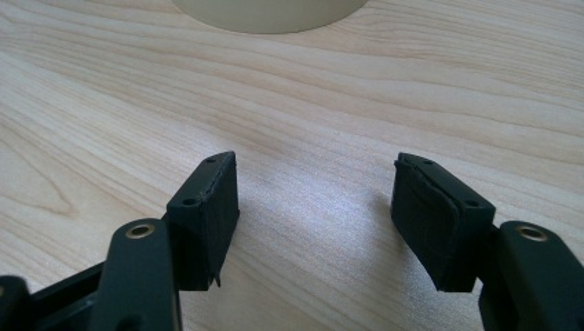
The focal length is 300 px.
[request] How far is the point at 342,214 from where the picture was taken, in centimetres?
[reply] 10.7
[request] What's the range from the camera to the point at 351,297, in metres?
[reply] 0.094
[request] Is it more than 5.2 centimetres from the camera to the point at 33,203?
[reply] Yes.
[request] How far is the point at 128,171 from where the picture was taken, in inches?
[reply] 4.5
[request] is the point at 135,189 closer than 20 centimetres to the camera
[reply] Yes.
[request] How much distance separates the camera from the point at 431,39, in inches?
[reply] 6.1
